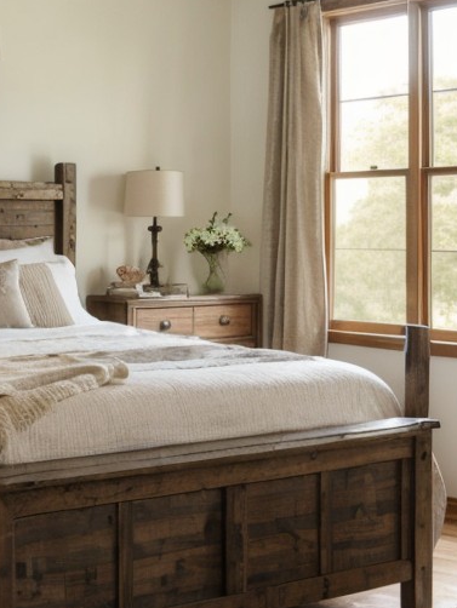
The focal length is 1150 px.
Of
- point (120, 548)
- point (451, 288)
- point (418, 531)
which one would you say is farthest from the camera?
point (451, 288)

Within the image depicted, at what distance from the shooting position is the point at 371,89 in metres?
5.71

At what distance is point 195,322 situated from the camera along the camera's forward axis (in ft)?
18.7

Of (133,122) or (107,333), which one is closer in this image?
(107,333)

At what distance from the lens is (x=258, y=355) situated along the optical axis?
4.02 m

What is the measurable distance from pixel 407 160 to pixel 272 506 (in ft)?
8.59

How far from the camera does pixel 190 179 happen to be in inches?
244

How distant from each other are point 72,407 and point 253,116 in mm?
3462

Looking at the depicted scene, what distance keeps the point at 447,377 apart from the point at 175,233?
1676 mm

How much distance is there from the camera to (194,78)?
20.3 ft

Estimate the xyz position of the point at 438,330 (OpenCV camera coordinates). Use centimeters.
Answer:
(97, 12, 542)

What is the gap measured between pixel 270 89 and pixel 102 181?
1003mm

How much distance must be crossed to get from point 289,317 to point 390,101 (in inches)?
46.9

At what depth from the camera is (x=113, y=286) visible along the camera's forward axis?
5.69 metres

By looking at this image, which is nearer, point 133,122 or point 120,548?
point 120,548

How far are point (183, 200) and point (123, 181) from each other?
366mm

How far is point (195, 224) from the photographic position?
623 cm

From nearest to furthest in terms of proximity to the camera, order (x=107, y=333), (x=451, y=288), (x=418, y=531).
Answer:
(x=418, y=531) < (x=107, y=333) < (x=451, y=288)

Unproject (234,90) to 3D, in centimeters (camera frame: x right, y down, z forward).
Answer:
(3, -119, 634)

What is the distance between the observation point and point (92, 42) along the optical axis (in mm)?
5742

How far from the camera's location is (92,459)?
9.95 ft

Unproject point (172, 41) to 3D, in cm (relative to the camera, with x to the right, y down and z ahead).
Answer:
(-30, -141, 607)

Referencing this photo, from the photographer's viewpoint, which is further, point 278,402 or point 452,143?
point 452,143
